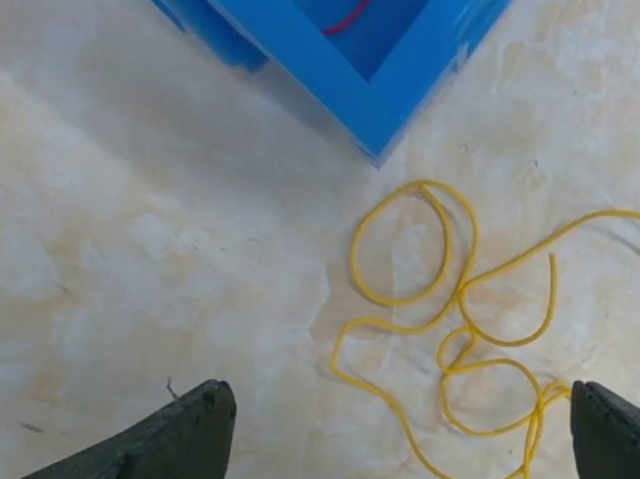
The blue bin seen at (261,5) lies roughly 89 millimeters from the fingertips.
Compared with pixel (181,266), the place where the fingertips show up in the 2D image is lower.
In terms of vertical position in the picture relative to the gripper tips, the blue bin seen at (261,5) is further up.
